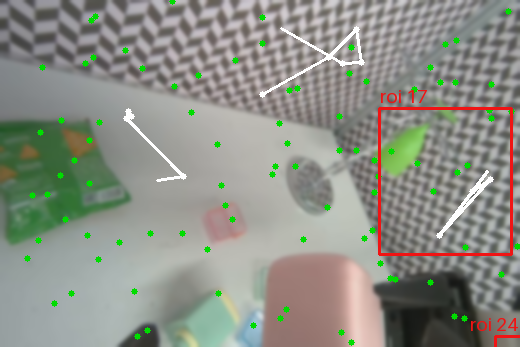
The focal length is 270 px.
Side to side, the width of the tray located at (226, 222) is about 0.079 m.
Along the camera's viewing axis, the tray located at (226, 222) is 0.527 m out.
